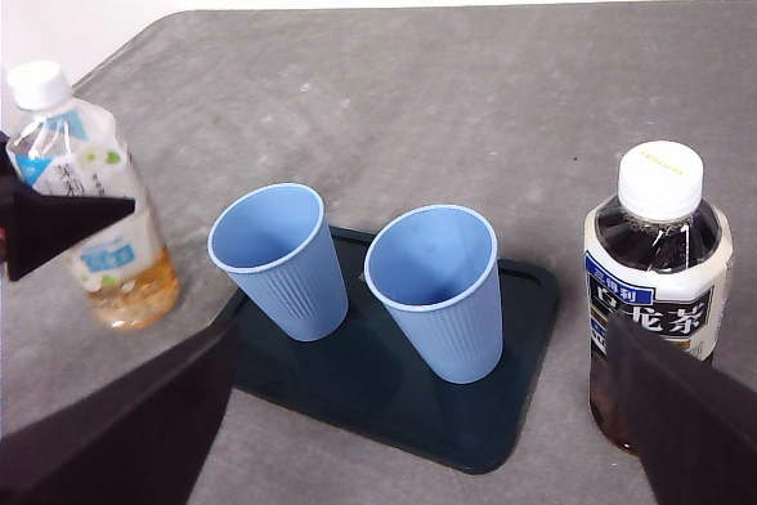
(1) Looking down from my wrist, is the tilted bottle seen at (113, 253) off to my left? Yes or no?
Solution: Yes.
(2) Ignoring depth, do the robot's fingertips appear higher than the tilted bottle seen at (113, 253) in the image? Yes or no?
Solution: No.
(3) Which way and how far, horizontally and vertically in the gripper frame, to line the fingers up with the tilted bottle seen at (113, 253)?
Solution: Left 0.226 m and down 0.123 m.
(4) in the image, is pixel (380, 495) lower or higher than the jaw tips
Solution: Lower.
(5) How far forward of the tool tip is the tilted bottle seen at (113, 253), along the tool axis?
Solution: 0.279 m.
